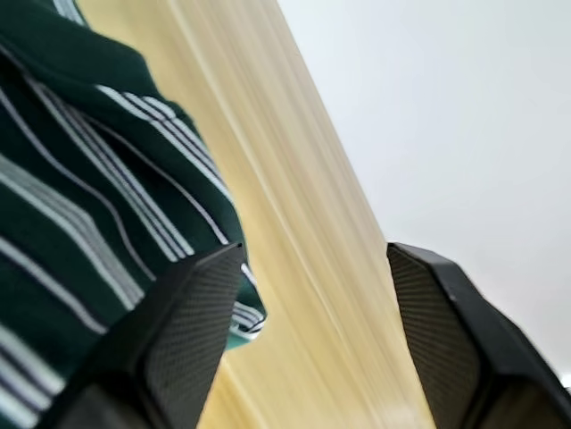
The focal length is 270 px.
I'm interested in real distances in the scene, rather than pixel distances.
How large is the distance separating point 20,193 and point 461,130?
1.794 ft

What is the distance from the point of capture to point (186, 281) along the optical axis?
0.068 meters

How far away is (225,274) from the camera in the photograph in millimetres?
87

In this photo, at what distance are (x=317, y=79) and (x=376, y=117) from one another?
12.8cm

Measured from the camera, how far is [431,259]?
74mm

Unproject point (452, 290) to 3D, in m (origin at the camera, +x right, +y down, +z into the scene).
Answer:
(0.038, 0.014, 0.064)

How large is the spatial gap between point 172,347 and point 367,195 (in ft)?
1.711

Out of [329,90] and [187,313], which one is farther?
[329,90]

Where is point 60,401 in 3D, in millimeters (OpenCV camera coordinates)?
(-40, 30, 46)

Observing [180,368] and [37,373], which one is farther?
[37,373]

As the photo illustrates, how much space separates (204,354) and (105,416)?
0.027 metres

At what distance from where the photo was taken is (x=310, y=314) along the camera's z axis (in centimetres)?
27.4

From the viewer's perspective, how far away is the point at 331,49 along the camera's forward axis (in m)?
0.464

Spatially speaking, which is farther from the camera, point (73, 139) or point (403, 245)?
point (73, 139)

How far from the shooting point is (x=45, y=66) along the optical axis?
129 millimetres

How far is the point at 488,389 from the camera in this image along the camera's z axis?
0.052 meters

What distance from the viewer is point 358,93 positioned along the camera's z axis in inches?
18.79

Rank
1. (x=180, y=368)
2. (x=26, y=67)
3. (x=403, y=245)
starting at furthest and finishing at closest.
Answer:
1. (x=26, y=67)
2. (x=403, y=245)
3. (x=180, y=368)

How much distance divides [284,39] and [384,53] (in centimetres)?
17.0

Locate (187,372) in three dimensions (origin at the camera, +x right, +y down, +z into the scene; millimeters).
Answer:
(-25, 35, 66)

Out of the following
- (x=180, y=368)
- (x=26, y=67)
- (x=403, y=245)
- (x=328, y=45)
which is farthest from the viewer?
(x=328, y=45)

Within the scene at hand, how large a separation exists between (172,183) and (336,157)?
0.392 meters

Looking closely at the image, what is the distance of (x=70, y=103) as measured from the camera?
0.136 metres
